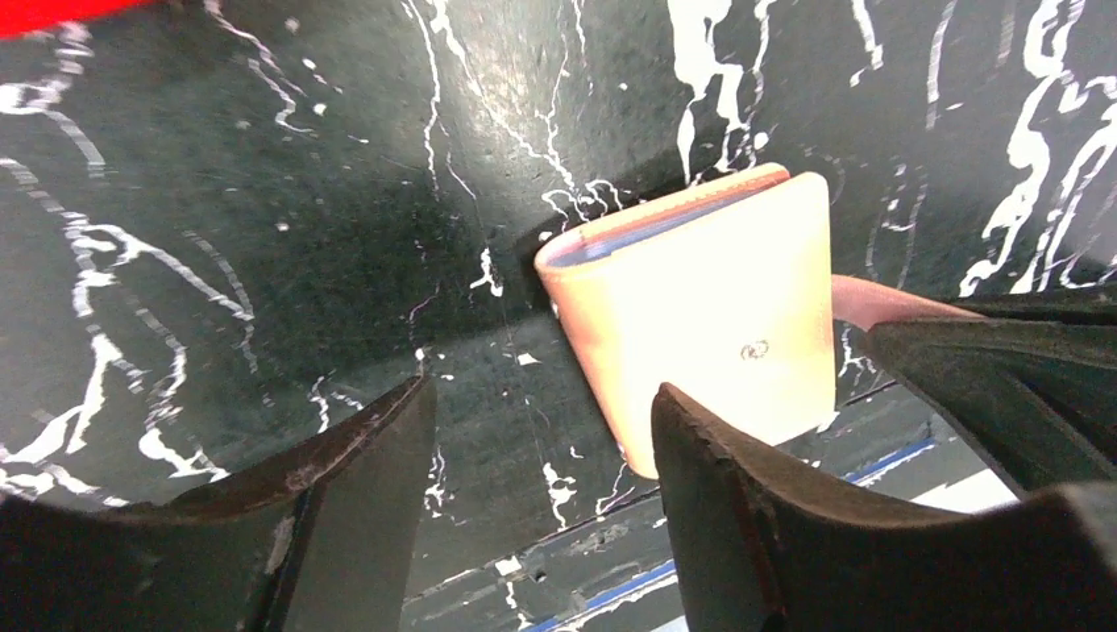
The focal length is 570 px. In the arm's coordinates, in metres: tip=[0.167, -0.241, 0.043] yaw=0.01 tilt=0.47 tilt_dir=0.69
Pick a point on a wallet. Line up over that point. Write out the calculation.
Wallet: at (688, 279)
Where the gripper would land: (502, 326)
Offset right in the picture: about 0.043 m
Offset up in the picture: about 0.023 m
Picture right, in the arm's axes = (cos(yaw), sin(yaw)) = (cos(0.01), sin(0.01)) = (1.000, 0.010)
Picture up, in the arm's axes = (-sin(yaw), cos(yaw)) = (-0.010, 1.000)
Move = offset right * picture right + offset up * picture up = 0.043 * (1.000, 0.010) + 0.023 * (-0.010, 1.000) = (0.043, 0.023) m
New position = tip + move = (0.167, -0.241) + (0.043, 0.023) = (0.210, -0.218) m
Distance to move = sqrt(0.043^2 + 0.023^2) = 0.049 m
Lined up before the move (within 0.02 m)? 0.049 >= 0.02, so no
